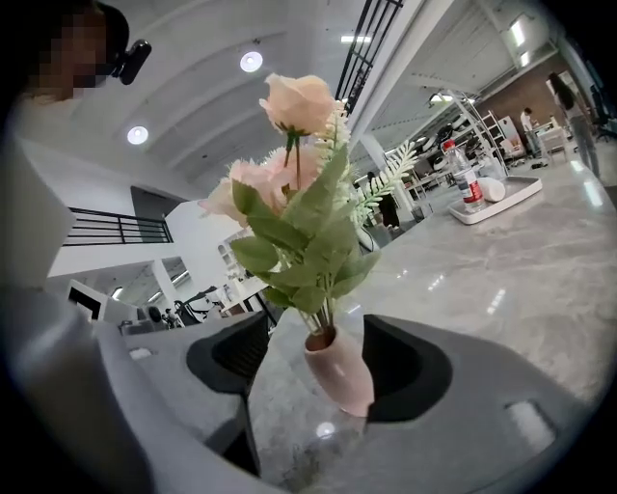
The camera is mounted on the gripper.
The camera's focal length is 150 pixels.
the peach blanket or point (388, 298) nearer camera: no peach blanket in this image
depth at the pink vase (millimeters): 95
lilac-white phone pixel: no lilac-white phone visible
